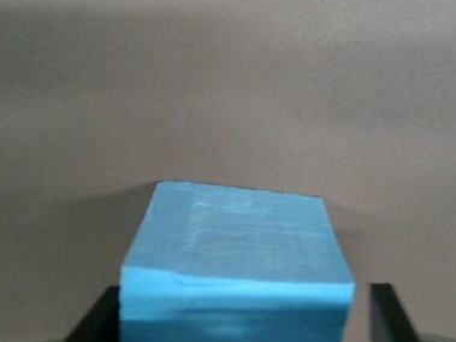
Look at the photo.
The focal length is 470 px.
In the plane perpendicular to the gripper's axis, the tool must move to align with the block seen at column 237, row 287 by 0.001 m to the left and 0.024 m up.
